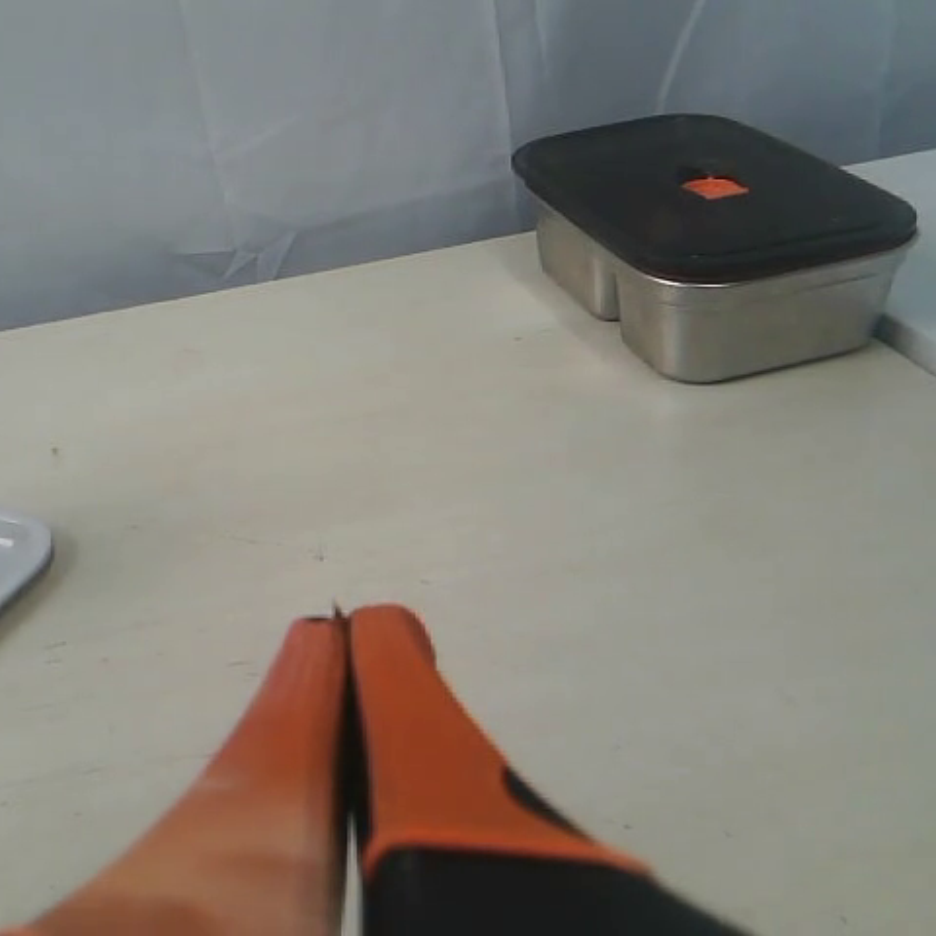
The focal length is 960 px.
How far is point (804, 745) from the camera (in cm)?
31.4
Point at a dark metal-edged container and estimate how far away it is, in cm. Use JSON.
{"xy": [740, 254], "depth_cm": 47.0}
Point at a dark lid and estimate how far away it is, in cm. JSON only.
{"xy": [701, 199], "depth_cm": 52.6}
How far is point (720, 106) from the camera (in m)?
0.718
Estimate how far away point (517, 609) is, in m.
0.381
